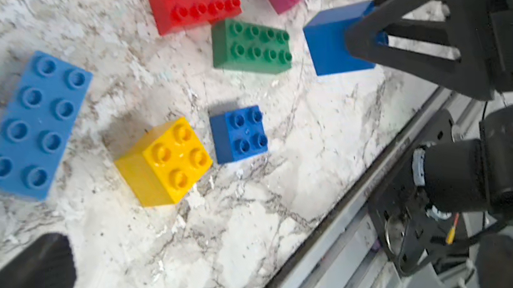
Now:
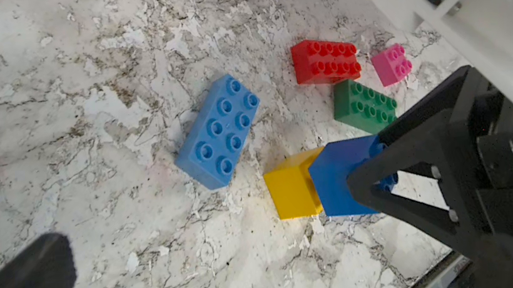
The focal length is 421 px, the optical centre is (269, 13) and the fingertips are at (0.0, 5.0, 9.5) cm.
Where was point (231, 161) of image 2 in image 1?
[46, 168]
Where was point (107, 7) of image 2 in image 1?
out of view
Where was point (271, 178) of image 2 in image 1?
[126, 162]
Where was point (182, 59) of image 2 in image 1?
out of view
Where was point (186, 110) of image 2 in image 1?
out of view
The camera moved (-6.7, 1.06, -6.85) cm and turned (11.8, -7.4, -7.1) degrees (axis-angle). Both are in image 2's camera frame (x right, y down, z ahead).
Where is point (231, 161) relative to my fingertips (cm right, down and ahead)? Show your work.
Same point in image 1: (46, 168)
Lens distortion: small
Without the rotation = (46, 168) rotated by (-11.8, 7.4, 7.1) degrees = (72, 234)
Shift in x = 72 - 231 = -159 px
Pixels from centre = 72 - 269 = -197 px
Depth = (focal length × move right - pixels from centre × move ahead) / shift = (421 × (-6.7) - (-197) × (-6.85)) / (-159) = (-2820.7 - 1349.45) / (-159) = -4170.15 / (-159) = 26.2 cm
Right of the camera ≈ -2.4 cm
Down from the camera ≈ 8.6 cm
From the fingertips = (right, down, depth) - fingertips = (-2.4, 8.6, 26.2) - (0.0, 5.0, 9.5) = (-2.4, 3.6, 16.7) cm
Between the fingers? no
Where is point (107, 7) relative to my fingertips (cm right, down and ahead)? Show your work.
Same point in image 1: out of view, so can't triangulate
Depth by eye ≈ 27.7 cm
Right of the camera = (x - centre x) × depth / focal length = (107 - 269) × 27.7 / 421 = -10.7 cm
Down from the camera = (y - centre y) × depth / focal length = (7 - 13) × 27.7 / 421 = -0.4 cm
From the fingertips = (right, down, depth) - fingertips = (-10.7, -0.4, 27.7) - (0.0, 5.0, 9.5) = (-10.7, -5.4, 18.2) cm
Between the fingers? no
